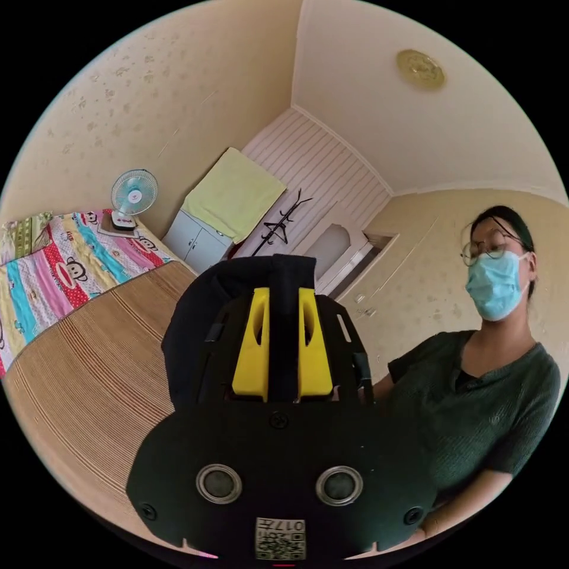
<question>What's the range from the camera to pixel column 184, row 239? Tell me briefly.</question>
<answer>That's 1.7 meters.</answer>
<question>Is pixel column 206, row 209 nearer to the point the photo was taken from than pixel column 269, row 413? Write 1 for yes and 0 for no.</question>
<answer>0</answer>
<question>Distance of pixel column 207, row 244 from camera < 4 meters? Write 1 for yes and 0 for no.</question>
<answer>1</answer>
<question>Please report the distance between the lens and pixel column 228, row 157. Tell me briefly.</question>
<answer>Approximately 1.6 meters.</answer>
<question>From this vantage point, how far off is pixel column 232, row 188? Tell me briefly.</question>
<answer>Roughly 1.7 meters from the viewpoint.</answer>
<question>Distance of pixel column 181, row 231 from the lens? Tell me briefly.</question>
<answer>Somewhere near 1.7 meters.</answer>
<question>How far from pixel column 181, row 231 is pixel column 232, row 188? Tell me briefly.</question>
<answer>Close to 0.8 meters.</answer>
